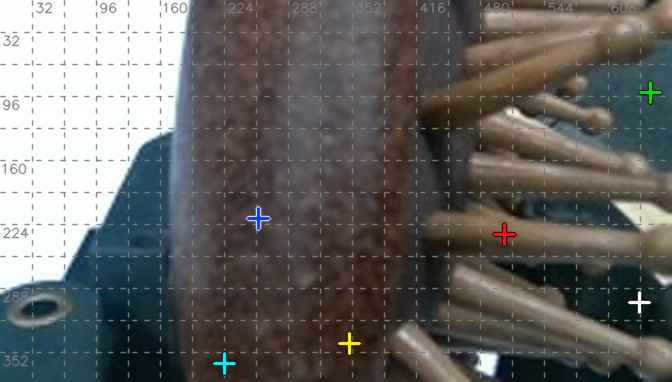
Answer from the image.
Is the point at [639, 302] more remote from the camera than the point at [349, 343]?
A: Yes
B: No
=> A: Yes
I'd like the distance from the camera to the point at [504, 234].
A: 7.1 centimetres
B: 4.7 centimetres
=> A: 7.1 centimetres
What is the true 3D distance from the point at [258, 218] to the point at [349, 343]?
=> 1.2 centimetres
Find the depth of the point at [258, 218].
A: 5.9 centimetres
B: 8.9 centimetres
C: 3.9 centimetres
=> A: 5.9 centimetres
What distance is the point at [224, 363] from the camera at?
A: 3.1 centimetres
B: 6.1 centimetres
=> B: 6.1 centimetres
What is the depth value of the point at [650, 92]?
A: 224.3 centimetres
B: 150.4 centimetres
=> B: 150.4 centimetres
